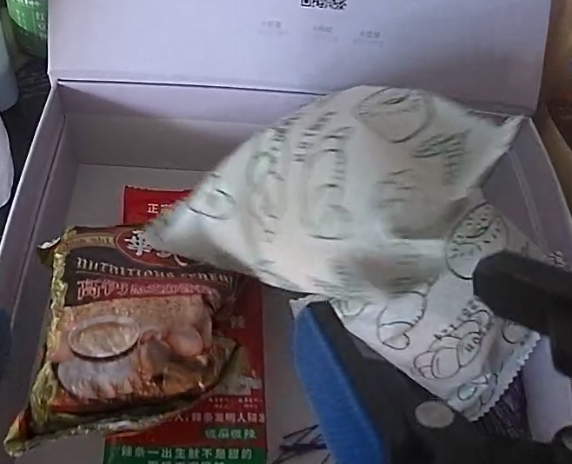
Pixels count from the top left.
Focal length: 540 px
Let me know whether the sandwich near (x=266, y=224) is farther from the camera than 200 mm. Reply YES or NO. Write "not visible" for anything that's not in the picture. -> not visible
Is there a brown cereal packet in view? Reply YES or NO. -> YES
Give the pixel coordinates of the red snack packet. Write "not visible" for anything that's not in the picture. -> (x=196, y=460)
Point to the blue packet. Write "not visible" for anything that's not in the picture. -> not visible
